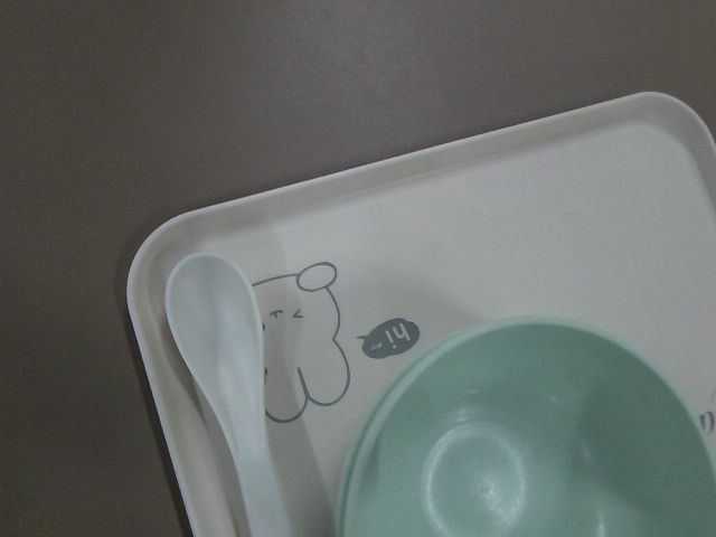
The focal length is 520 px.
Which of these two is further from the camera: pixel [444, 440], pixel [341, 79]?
pixel [341, 79]
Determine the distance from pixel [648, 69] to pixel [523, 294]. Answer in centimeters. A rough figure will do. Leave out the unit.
16
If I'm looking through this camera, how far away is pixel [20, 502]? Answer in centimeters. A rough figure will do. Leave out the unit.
21
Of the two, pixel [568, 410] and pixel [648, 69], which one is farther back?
pixel [648, 69]
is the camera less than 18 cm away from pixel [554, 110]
no
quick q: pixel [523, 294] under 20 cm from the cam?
no
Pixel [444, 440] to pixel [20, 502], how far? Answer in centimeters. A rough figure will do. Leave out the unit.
17
